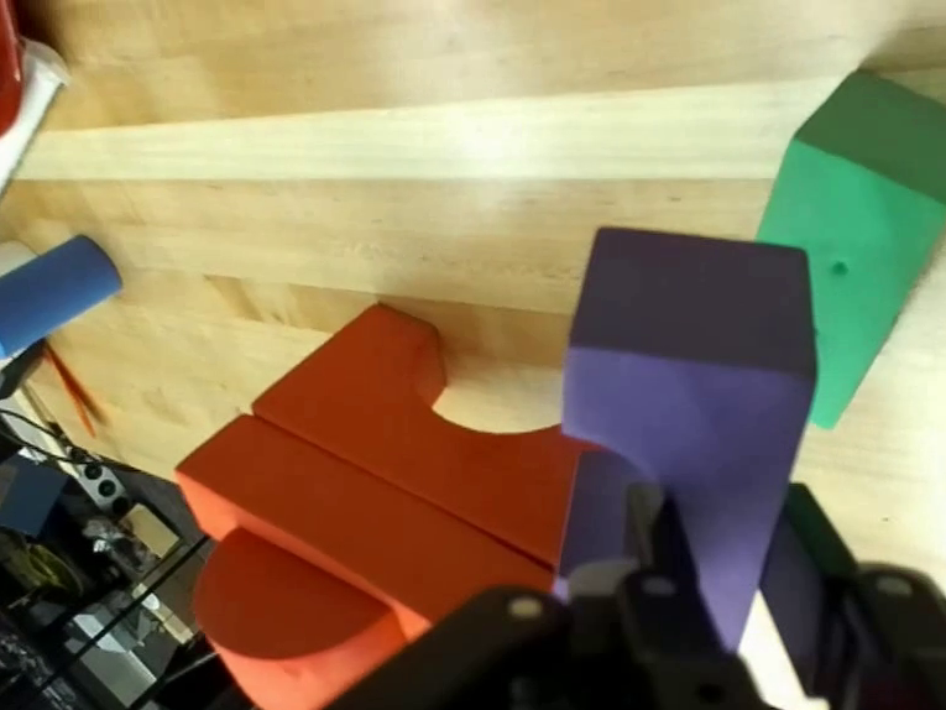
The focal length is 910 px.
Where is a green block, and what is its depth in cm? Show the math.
Position in the image: (865, 236)
Opposite edges: (766, 203), (918, 282)
Span in pixels = sqrt((918 - 766)^2 + (282 - 203)^2) = 171 px
Physical span ≈ 3.8 cm
Distance = focal length * physical span / span in pixels = 910 * 3.8 / 171 = 20.2 cm
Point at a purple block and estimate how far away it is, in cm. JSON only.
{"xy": [690, 370], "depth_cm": 13.8}
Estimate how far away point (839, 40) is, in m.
0.212
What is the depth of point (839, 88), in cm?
20.6
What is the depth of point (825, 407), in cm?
23.7
